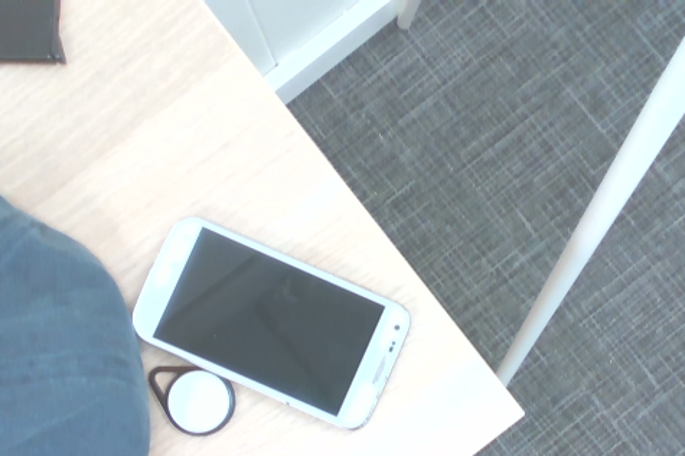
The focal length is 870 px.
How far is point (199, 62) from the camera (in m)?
0.454
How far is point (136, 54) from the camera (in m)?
0.454
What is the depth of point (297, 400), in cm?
42.6
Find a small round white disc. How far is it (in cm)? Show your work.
Pixel: (199, 397)
Endpoints: (168, 402), (230, 402)
Apparent size = 230 - 168 = 62 px
Real size ~ 3.0 cm
Distance = focal length * real size / apparent size = 870 * 3.0 / 62 = 42.1 cm
